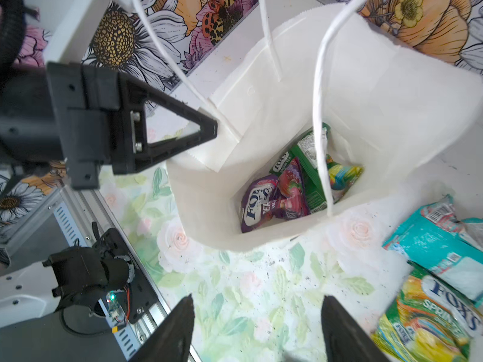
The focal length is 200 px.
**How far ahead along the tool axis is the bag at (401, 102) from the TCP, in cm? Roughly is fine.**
The fingertips would come level with the bag at (401, 102) after a forward move of 13 cm.

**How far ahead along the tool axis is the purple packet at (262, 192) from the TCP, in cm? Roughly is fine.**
The fingertips would come level with the purple packet at (262, 192) after a forward move of 25 cm.

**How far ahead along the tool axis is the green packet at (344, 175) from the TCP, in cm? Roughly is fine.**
The fingertips would come level with the green packet at (344, 175) after a forward move of 27 cm.

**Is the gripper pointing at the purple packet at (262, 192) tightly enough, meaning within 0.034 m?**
No

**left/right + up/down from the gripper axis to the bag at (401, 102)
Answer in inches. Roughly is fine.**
To line the gripper up with the bag at (401, 102) in its own frame, it should move 5 in right and 3 in up.

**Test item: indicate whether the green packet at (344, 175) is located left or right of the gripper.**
In the photo, the green packet at (344, 175) is found to the right of the gripper.

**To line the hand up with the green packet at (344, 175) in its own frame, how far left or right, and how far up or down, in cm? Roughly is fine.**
To line the gripper up with the green packet at (344, 175) in its own frame, it should move 16 cm right and 5 cm down.

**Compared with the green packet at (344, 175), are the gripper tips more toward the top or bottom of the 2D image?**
The gripper tips are closer to the bottom edge than the green packet at (344, 175).

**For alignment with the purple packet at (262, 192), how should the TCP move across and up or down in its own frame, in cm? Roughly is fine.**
In the end effector's frame, pointing the fingers straight at the purple packet at (262, 192) calls for a shift of 1 cm right and 7 cm down.

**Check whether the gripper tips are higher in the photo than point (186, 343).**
Yes.

